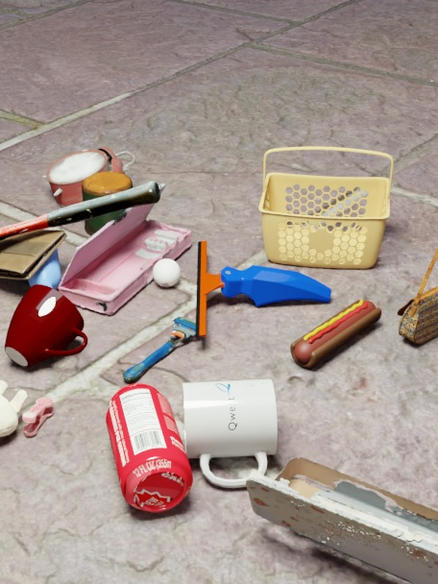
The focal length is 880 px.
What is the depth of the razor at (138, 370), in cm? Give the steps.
Edge pixels: (122, 376), (193, 321)
True size parallel to the image plane ≈ 11.5 cm
Size in pixels = √((193 − 122)² + (376 − 321)²) = 90 px
Depth = focal length × true size / size in pixels = 880 × 11.5 / 90 = 112.4 cm
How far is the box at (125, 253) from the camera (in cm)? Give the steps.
Edge pixels: (77, 306), (170, 225)
True size parallel to the image plane ≈ 17.9 cm
Size in pixels = √((170 − 77)² + (306 − 225)²) = 123 px
Depth = focal length × true size / size in pixels = 880 × 17.9 / 123 = 128.1 cm
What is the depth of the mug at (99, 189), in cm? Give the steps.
Edge pixels: (96, 172), (96, 232)
True size parallel to the image plane ≈ 9.6 cm
Size in pixels = 232 − 172 = 60 px
Depth = focal length × true size / size in pixels = 880 × 9.6 / 60 = 140.8 cm
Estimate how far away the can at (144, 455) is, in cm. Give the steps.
Edge pixels: (134, 383), (163, 511)
True size parallel to the image plane ≈ 14.0 cm
Size in pixels = √((163 − 134)² + (511 − 383)²) = 131 px
Depth = focal length × true size / size in pixels = 880 × 14.0 / 131 = 94.0 cm
